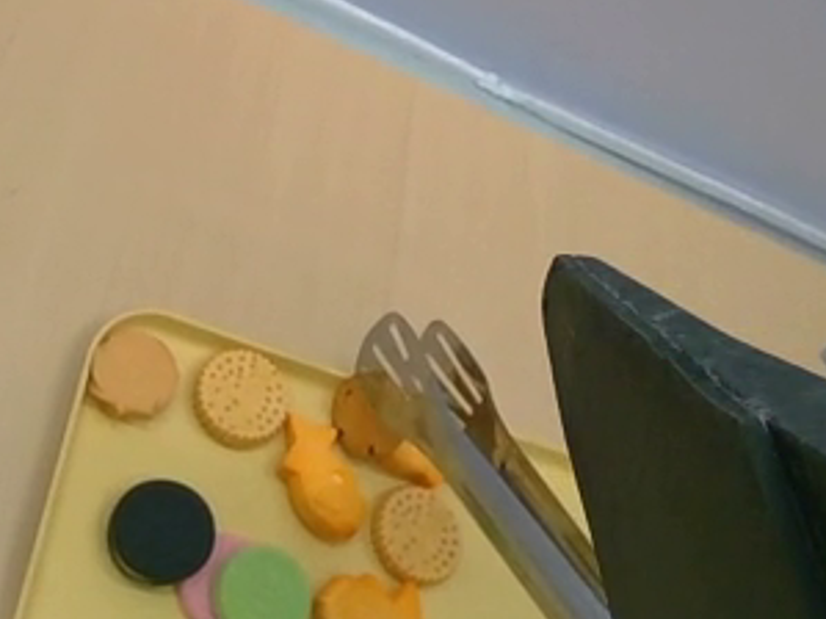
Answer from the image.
Q1. Pushing it toward the image centre, which direction does the black cookie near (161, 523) go: right or left?
A1. Right

Q2. Which side of the black cookie do I nudge, left or right, so it ends up closer to the middle of the image?
A2. Left

